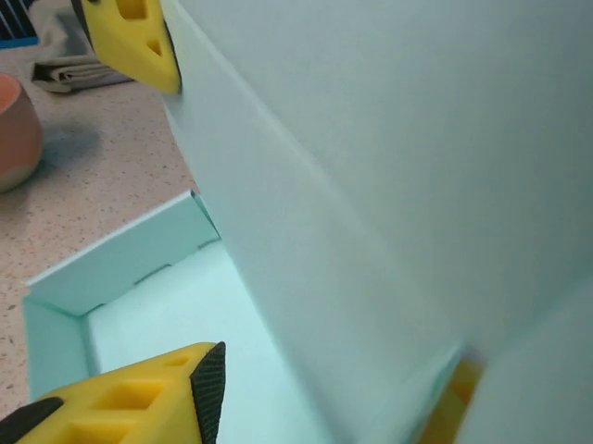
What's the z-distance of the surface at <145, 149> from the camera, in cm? The surface at <145, 149> sits about 38.7 cm away.
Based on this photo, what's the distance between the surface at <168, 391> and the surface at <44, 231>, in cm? Somewhere around 31.2 cm.
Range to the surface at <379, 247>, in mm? Around 77 mm.
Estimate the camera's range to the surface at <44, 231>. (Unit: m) About 0.309 m from the camera.
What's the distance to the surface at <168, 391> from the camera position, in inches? Looks like 2.6 in.
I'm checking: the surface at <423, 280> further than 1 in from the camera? Yes
